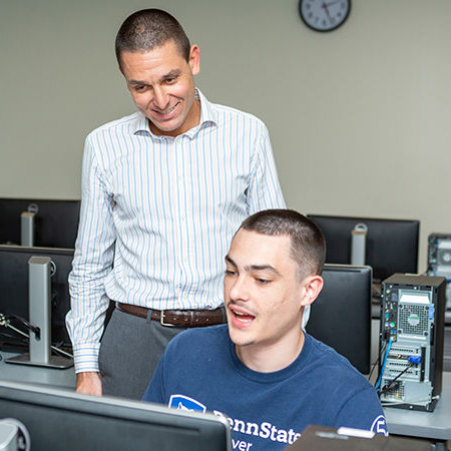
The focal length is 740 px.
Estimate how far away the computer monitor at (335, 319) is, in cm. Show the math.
Edge pixels: (366, 266), (364, 375)
True size ≈ 33.2 cm
Size in the image = √((366 - 364)² + (375 - 266)²) = 109 px
Distance = focal length × true size / size in the image = 740 × 33.2 / 109 = 225.4 cm
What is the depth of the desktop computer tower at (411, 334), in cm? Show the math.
Edge pixels: (415, 275), (408, 409)
True size ≈ 38.6 cm
Size in the image = √((415 - 408)² + (409 - 275)²) = 134 px
Distance = focal length × true size / size in the image = 740 × 38.6 / 134 = 213.2 cm
